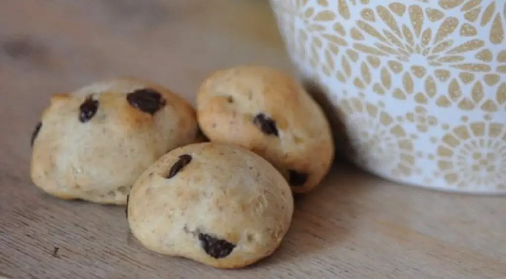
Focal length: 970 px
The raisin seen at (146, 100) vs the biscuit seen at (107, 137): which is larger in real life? the biscuit
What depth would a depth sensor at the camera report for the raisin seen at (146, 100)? around 28.6 cm
